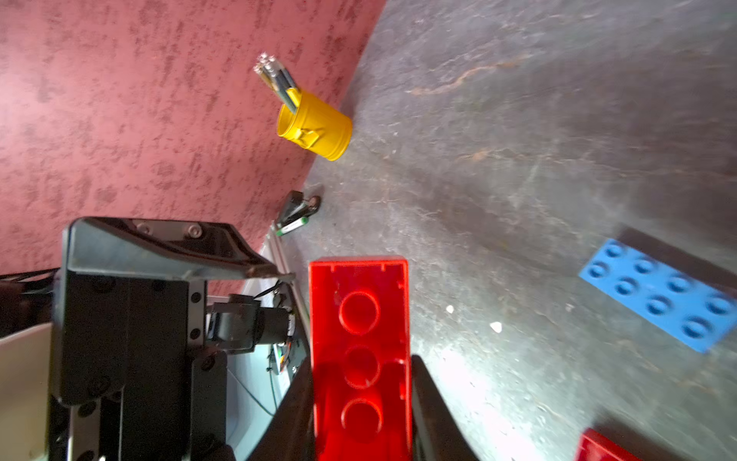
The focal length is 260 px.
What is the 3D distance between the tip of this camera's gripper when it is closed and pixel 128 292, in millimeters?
114

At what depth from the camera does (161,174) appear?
561 mm

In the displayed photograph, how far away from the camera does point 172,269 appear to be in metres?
0.093

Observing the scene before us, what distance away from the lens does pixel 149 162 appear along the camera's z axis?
0.541m

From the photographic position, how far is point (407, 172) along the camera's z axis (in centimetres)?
37.0

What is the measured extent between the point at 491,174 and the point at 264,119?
0.517m

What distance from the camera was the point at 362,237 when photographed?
41.3 centimetres

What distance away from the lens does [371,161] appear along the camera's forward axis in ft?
1.441

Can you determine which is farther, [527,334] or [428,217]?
[428,217]

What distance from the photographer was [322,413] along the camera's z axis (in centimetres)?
8.0

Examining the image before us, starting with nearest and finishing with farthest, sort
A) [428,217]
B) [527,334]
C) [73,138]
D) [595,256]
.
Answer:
1. [595,256]
2. [527,334]
3. [428,217]
4. [73,138]

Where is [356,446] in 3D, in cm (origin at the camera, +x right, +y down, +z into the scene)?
(-0.2, 6.3, 7.8)

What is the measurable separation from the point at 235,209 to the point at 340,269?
67.3 centimetres

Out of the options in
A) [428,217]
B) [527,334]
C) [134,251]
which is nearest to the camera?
[134,251]

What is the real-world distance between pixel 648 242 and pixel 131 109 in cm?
74.0

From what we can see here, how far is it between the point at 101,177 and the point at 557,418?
2.572 feet

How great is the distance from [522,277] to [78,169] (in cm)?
75.8

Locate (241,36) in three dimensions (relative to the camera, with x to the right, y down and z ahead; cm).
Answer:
(-23.9, -34.4, 50.4)

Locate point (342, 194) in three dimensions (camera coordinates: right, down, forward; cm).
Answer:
(-4.0, -5.5, 48.8)

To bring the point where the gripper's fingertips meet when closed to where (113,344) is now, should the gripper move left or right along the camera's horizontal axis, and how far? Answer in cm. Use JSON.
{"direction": "left", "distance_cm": 11.0}

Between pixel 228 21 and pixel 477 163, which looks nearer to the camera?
pixel 477 163

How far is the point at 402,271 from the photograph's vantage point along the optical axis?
81mm

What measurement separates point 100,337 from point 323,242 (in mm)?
398

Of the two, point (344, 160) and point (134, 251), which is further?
point (344, 160)

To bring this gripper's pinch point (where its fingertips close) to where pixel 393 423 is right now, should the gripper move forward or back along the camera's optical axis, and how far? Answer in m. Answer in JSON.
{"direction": "back", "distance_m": 0.017}

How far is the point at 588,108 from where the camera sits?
0.220 meters

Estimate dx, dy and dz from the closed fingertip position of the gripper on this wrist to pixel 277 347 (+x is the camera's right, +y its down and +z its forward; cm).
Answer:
(-16.8, 16.9, 40.4)
